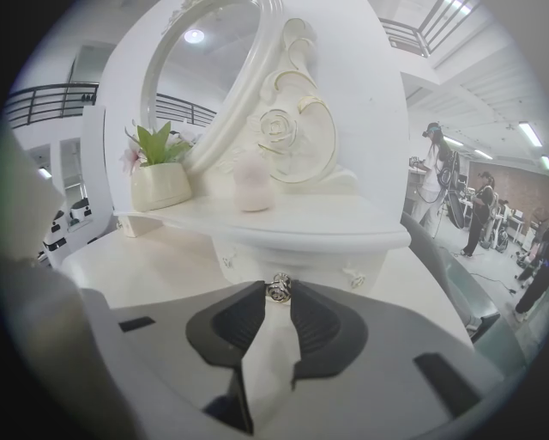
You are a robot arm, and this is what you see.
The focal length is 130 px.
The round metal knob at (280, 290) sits 10 centimeters from the camera.
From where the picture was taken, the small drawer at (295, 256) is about 10 centimeters away.
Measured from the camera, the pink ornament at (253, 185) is 11 centimeters away.
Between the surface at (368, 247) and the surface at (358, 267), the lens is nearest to the surface at (368, 247).
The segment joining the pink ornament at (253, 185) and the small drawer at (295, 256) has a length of 7 centimeters.
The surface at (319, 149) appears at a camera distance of 17 centimeters.
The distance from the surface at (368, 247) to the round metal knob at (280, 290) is 8 centimeters.
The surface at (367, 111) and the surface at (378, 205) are 17 centimeters apart.
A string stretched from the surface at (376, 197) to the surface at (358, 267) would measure 17 centimeters.
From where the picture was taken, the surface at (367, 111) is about 15 centimeters away.
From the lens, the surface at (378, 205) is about 20 centimeters away.
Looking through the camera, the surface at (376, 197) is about 20 centimeters away.
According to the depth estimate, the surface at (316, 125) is 16 centimeters from the camera.
